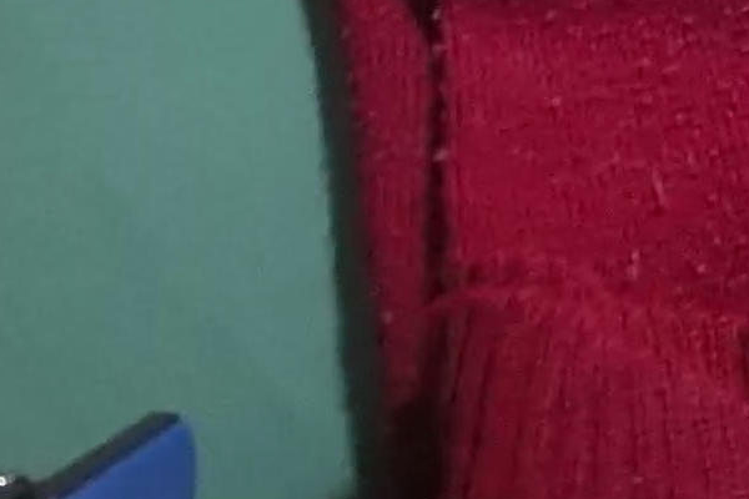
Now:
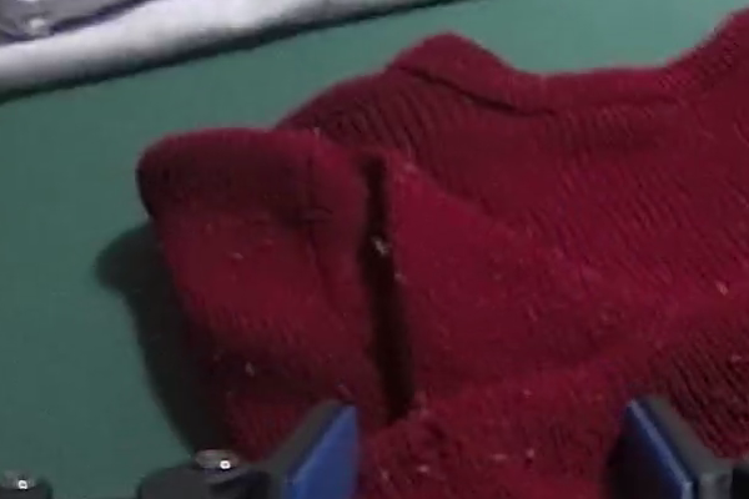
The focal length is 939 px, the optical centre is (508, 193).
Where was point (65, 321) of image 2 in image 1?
[165, 97]
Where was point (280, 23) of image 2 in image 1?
out of view
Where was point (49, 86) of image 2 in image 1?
out of view
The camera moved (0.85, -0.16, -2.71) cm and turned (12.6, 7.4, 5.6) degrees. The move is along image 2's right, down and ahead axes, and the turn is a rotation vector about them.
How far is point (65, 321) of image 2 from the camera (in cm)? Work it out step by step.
In image 1: (165, 97)
Lens distortion: too large to triangulate
Depth by eye ≈ 23.7 cm
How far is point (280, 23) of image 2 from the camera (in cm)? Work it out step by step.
In image 1: out of view, so can't triangulate
Depth by eye ≈ 33.7 cm
